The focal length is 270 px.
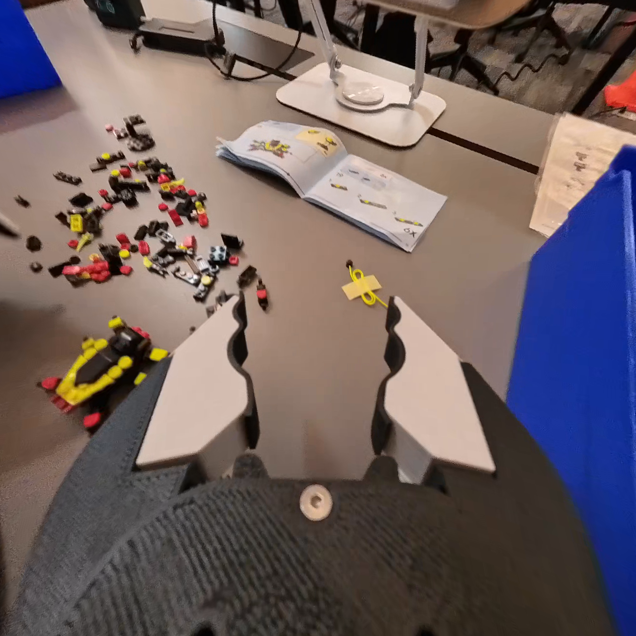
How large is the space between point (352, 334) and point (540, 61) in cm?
349.6

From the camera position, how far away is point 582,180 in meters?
0.335

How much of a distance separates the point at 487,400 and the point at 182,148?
1.338ft

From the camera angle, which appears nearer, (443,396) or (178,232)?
(443,396)

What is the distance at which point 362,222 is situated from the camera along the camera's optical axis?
0.275 metres

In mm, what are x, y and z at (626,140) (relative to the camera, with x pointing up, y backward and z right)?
(257, -387, 447)

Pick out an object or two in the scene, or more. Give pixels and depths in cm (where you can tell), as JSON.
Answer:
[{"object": "clear bag", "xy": [585, 172]}, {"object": "open instruction booklet", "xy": [327, 182], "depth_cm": 30.5}, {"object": "blue bin", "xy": [578, 344], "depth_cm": 14.8}]

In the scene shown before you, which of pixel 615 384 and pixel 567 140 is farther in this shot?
pixel 567 140

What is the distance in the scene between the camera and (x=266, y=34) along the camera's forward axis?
0.512 meters

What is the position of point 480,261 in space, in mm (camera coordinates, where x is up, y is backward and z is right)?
(57, -267, 162)

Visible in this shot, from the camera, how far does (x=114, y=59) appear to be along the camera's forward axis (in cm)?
43.4

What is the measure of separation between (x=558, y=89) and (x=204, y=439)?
3.220 meters

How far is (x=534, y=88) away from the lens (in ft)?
6.613

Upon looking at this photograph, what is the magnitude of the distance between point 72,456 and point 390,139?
45.4 centimetres

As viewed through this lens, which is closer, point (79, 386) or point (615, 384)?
point (615, 384)

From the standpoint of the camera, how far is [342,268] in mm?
255

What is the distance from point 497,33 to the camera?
8.068 ft

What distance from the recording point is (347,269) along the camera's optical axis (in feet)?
0.836
